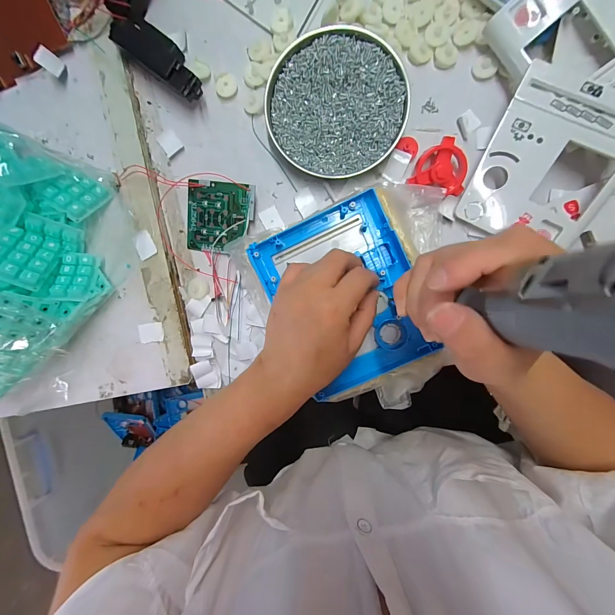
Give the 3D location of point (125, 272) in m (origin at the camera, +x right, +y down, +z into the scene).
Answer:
(-0.200, -0.039, 0.332)

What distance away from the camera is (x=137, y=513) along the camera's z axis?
25.0cm

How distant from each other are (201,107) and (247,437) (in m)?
0.336

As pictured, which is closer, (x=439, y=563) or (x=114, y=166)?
(x=439, y=563)

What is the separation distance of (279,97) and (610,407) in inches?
15.73

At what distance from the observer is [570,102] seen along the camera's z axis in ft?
0.882

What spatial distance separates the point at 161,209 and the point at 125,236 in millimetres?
48

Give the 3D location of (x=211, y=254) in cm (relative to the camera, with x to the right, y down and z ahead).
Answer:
(-10.6, -5.8, 33.3)

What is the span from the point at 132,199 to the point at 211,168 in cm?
9.2

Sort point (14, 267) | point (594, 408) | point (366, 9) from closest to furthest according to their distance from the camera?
point (594, 408) → point (14, 267) → point (366, 9)

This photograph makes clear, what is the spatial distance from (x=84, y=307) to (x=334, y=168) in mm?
292

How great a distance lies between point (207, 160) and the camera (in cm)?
32.8

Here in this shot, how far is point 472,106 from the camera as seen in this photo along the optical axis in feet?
1.010

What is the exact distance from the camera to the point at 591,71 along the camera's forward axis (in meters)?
0.265

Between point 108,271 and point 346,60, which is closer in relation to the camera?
point 346,60

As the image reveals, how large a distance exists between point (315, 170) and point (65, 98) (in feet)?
0.917

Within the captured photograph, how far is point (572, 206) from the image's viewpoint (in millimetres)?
294

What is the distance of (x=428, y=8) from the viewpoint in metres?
0.296

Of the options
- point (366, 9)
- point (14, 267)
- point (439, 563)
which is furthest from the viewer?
point (366, 9)

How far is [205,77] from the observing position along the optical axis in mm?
319

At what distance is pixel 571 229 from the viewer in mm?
284

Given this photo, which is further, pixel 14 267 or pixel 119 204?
pixel 119 204

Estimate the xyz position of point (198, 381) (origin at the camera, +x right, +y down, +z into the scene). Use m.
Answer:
(-0.121, 0.082, 0.336)
